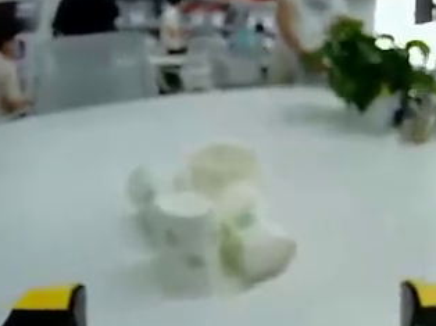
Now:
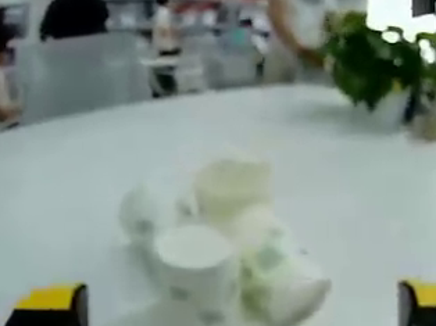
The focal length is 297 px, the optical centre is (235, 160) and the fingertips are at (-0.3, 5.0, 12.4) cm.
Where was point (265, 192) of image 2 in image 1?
[260, 183]
